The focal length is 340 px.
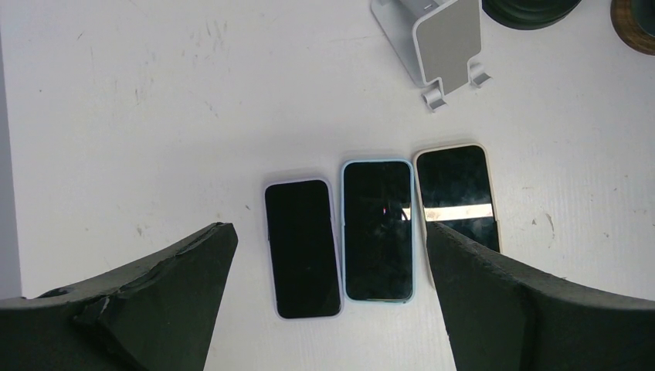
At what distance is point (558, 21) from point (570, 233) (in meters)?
0.22

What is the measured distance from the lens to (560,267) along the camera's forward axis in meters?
0.34

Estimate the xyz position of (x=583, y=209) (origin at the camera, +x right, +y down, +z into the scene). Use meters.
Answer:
(0.258, 0.021, 0.340)

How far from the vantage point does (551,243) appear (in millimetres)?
343

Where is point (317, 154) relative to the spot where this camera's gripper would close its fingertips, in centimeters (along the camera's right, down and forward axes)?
(-1.5, -5.7, 22.1)

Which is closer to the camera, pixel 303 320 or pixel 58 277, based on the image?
pixel 303 320

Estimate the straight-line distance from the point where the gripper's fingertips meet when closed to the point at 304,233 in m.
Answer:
0.22

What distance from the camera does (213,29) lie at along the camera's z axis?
386 mm

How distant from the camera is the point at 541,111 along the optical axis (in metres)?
0.34

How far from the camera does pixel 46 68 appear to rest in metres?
0.41

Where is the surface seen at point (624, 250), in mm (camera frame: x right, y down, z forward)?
(296, 61, 335)

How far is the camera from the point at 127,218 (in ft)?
1.30

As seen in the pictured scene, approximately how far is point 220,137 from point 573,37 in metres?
0.39

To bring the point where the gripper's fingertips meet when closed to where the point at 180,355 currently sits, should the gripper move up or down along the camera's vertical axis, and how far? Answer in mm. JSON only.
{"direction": "down", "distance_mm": 32}

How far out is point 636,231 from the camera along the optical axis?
333mm

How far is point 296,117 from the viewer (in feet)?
1.23

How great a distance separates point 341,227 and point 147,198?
0.23 metres

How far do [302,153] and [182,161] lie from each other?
142 millimetres

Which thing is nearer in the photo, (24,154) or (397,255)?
(397,255)

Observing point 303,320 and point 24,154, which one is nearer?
point 303,320

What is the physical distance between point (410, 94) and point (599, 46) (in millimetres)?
195

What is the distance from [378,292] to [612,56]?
34.1 centimetres

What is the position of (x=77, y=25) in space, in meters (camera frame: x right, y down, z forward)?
(-0.313, -0.202, 0.406)

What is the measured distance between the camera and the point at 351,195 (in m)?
0.36

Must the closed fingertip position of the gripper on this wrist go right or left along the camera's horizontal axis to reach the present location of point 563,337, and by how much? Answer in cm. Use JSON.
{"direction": "right", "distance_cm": 4.4}
